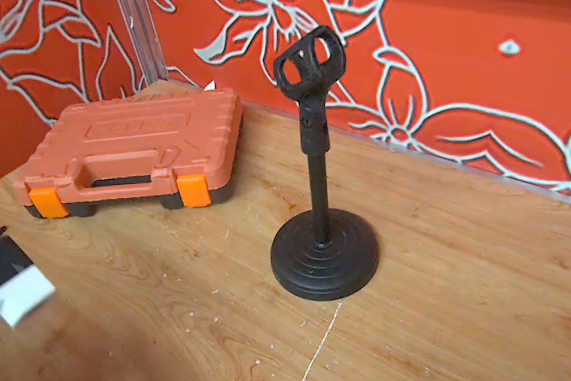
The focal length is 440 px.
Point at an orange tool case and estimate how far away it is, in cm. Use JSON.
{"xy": [133, 148], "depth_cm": 55.9}
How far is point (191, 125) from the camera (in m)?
0.585
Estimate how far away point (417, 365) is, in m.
0.376
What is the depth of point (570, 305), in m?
0.399
